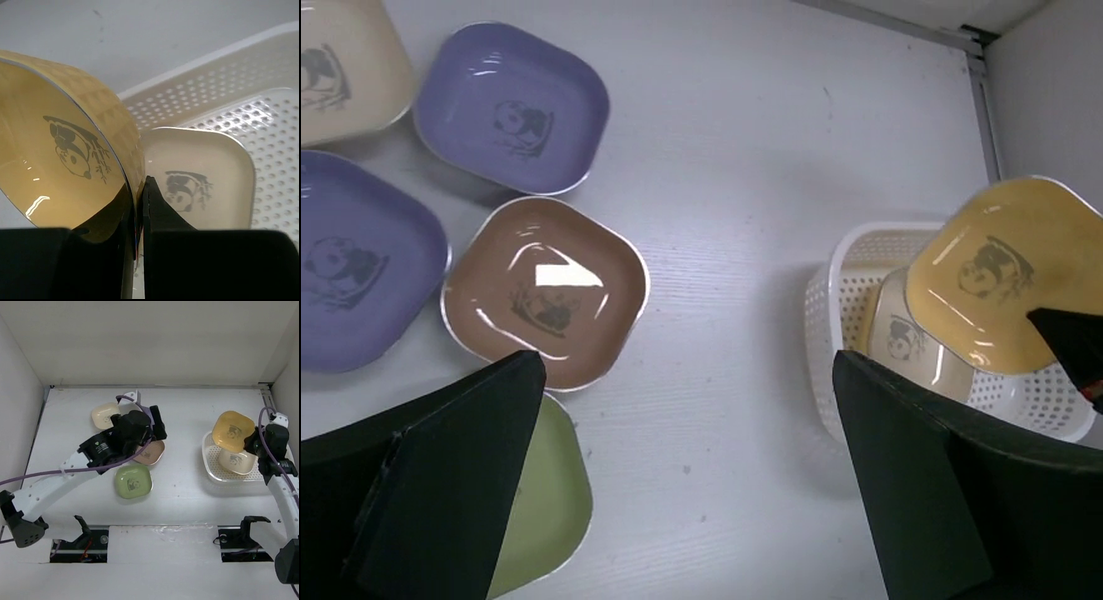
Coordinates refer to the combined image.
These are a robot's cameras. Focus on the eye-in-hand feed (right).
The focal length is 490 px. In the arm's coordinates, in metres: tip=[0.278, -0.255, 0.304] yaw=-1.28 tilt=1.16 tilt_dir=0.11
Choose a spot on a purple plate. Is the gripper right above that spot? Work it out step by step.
Purple plate: pixel (514, 109)
Spot straight below the gripper: (568, 402)
Error right in the image ≈ -0.064 m
Error up in the image ≈ 0.259 m
Image right, in the arm's axes = (cos(yaw), sin(yaw)) = (cos(-1.28), sin(-1.28)) = (0.287, -0.958)
Image up, in the arm's axes = (-sin(yaw), cos(yaw)) = (0.958, 0.287)
Move = error right × image right + error up × image up = -0.064 × (0.287, -0.958) + 0.259 × (0.958, 0.287) = (0.230, 0.136) m
Target = tip + move = (0.278, -0.255) + (0.230, 0.136) = (0.508, -0.119) m
Length of the move = √(0.230² + 0.136²) = 0.267 m
Lined up (within 0.02 m)? 0.267 ≥ 0.02, so no
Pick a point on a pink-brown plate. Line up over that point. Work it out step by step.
Pink-brown plate: pixel (546, 290)
Spot straight below the gripper: (568, 402)
Error right in the image ≈ -0.025 m
Error up in the image ≈ 0.094 m
Image right, in the arm's axes = (cos(yaw), sin(yaw)) = (cos(-1.28), sin(-1.28)) = (0.287, -0.958)
Image up, in the arm's axes = (-sin(yaw), cos(yaw)) = (0.958, 0.287)
Move = error right × image right + error up × image up = -0.025 × (0.287, -0.958) + 0.094 × (0.958, 0.287) = (0.083, 0.051) m
Target = tip + move = (0.278, -0.255) + (0.083, 0.051) = (0.361, -0.204) m
Length of the move = √(0.083² + 0.051²) = 0.097 m
Lined up already (within 0.02 m)? 0.097 ≥ 0.02, so no
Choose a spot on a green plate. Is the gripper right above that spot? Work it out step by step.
Green plate: pixel (558, 500)
Spot straight below the gripper: (568, 402)
Error right in the image ≈ -0.005 m
Error up in the image ≈ -0.078 m
Image right, in the arm's axes = (cos(yaw), sin(yaw)) = (cos(-1.28), sin(-1.28)) = (0.287, -0.958)
Image up, in the arm's axes = (-sin(yaw), cos(yaw)) = (0.958, 0.287)
Move = error right × image right + error up × image up = -0.005 × (0.287, -0.958) + (-0.078) × (0.958, 0.287) = (-0.076, -0.018) m
Target = tip + move = (0.278, -0.255) + (-0.076, -0.018) = (0.202, -0.273) m
Length of the move = √((-0.076)² + (-0.018)²) = 0.078 m
Lined up (within 0.02 m)? 0.078 ≥ 0.02, so no
